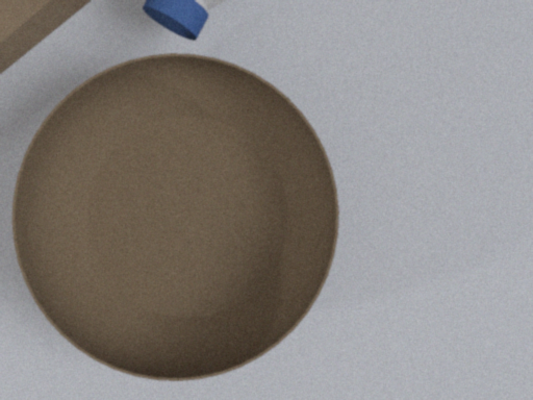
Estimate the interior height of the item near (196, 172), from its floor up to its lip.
Around 0.040 meters
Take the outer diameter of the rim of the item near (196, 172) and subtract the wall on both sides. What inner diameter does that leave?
Around 0.150 meters
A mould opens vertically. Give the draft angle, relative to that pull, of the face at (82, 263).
Around 52°
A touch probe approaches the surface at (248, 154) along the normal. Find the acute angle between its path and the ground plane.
Around 90°
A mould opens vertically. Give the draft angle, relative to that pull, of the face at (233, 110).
Around 49°
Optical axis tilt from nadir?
Around 2°
